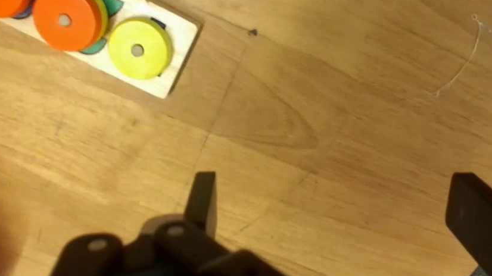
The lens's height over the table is 27 centimetres.
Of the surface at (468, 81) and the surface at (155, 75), the surface at (468, 81) is lower.
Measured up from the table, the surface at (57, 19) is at 3 centimetres.
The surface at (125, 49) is 2 centimetres above the table.
